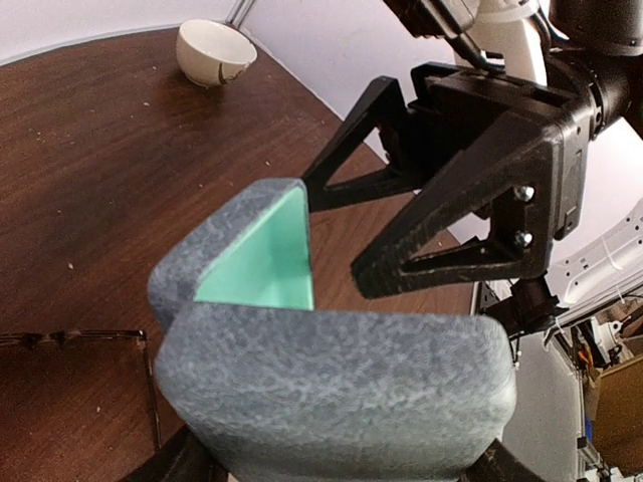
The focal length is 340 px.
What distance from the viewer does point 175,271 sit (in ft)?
0.23

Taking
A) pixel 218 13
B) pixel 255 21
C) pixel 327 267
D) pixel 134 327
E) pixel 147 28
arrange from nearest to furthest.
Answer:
1. pixel 134 327
2. pixel 327 267
3. pixel 147 28
4. pixel 218 13
5. pixel 255 21

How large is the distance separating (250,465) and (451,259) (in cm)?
9.5

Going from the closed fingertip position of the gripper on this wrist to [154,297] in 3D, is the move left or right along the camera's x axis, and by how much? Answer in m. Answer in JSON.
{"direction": "left", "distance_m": 0.042}

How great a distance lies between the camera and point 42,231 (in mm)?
208

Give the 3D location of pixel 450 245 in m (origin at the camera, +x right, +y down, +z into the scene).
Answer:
(0.225, -0.010, 0.607)

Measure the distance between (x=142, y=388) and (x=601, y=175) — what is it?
74.5 cm

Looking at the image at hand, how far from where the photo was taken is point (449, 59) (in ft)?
1.67

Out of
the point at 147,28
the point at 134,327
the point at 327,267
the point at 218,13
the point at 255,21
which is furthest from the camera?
the point at 255,21

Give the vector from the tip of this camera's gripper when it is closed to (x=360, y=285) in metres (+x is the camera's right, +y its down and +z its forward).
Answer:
(0.009, -0.041, 0.018)

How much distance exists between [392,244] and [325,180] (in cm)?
7.0

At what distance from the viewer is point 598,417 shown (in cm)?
184.5

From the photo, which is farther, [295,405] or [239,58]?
[239,58]

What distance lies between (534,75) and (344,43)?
55.9 centimetres

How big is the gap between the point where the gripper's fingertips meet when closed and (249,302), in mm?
45

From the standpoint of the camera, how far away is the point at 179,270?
71mm

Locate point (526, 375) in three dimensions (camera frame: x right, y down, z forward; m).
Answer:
(0.380, 0.240, 0.550)

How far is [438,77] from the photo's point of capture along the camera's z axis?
151mm

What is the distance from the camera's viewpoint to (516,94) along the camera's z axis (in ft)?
0.35

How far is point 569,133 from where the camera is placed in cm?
8.8

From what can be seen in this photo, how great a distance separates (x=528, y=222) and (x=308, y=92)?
1.852ft

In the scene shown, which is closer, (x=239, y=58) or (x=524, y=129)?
(x=524, y=129)

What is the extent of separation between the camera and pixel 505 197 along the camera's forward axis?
108 mm

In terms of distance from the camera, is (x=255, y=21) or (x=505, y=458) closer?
(x=505, y=458)

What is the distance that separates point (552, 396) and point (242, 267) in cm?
77.4

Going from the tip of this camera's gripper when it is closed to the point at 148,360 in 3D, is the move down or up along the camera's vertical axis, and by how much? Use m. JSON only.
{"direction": "down", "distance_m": 0.030}

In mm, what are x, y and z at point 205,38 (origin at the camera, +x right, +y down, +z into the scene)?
(-181, -308, 402)
